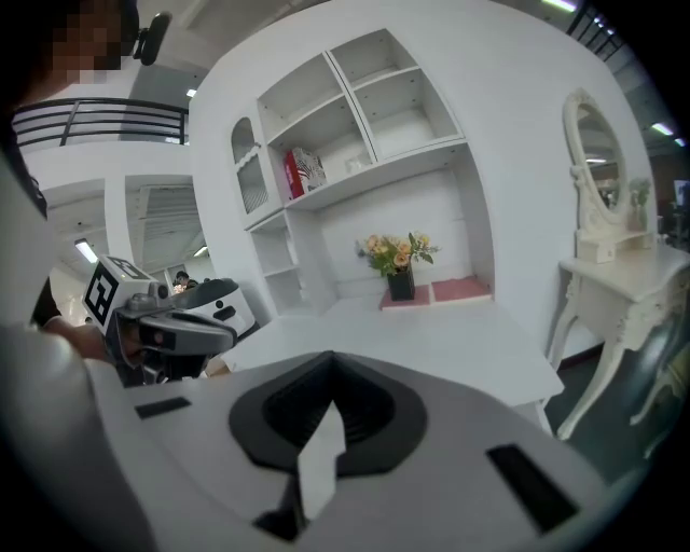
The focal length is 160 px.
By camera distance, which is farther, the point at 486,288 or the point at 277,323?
the point at 277,323

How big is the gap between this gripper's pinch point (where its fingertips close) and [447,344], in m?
0.388

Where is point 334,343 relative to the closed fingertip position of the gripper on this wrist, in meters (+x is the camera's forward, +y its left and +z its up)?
(0.398, 0.003, -0.167)

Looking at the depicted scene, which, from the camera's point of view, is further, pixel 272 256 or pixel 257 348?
pixel 272 256

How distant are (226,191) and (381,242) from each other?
132.8 centimetres

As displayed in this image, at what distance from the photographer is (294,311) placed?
0.877 m

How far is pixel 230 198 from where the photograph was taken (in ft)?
3.575

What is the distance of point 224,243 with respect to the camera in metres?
1.281

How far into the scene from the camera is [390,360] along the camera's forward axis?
1.190ft

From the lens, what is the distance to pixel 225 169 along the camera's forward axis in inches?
40.46

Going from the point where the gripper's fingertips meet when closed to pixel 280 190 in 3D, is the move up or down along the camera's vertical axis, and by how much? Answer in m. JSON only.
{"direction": "up", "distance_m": 0.422}

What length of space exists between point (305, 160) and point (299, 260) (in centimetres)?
46.6

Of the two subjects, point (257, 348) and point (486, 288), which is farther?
point (257, 348)

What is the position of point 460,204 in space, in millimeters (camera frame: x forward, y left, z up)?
(564, -525, 306)

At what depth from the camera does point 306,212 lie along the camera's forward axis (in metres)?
0.772

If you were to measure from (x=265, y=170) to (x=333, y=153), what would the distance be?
35.1 centimetres

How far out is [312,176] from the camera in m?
0.669

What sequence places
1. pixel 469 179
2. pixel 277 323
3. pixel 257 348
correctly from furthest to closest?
pixel 277 323 > pixel 257 348 > pixel 469 179

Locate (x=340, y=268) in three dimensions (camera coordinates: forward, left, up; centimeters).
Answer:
(89.5, -1.2, 3.7)

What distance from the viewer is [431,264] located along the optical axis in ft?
2.248

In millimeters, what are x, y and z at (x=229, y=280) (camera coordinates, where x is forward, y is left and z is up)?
(1050, 787, -37)

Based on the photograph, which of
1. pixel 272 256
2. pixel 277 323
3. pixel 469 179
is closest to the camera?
pixel 469 179

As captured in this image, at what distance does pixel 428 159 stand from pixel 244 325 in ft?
4.463

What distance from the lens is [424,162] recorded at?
0.469 m

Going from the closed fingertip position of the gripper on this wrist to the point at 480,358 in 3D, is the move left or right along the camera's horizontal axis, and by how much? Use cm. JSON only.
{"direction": "right", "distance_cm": 31.6}

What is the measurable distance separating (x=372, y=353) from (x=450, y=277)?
1.741 feet

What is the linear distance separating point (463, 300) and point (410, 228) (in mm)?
381
